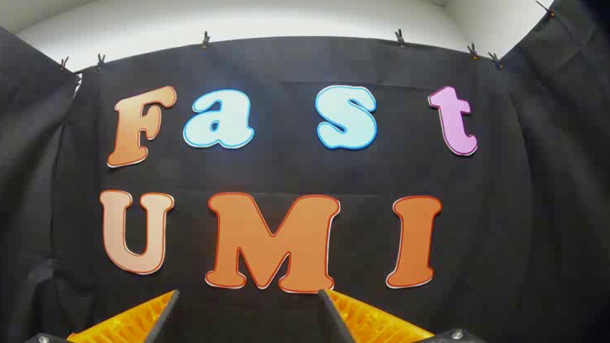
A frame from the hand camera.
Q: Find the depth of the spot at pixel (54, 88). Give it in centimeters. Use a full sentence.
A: Measured from the camera, the spot at pixel (54, 88) is 74.3 centimeters away.
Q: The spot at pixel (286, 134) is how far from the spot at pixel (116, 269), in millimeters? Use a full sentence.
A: In the real scene, the spot at pixel (116, 269) and the spot at pixel (286, 134) are separated by 736 millimeters, point to point.
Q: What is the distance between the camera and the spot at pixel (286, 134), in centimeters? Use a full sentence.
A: The distance from the camera to the spot at pixel (286, 134) is 75.0 centimeters.
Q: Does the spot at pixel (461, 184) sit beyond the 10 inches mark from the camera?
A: yep
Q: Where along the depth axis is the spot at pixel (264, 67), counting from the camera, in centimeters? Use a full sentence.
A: The spot at pixel (264, 67) is at a depth of 81.7 centimeters.
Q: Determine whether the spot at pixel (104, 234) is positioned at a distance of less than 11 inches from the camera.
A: nope
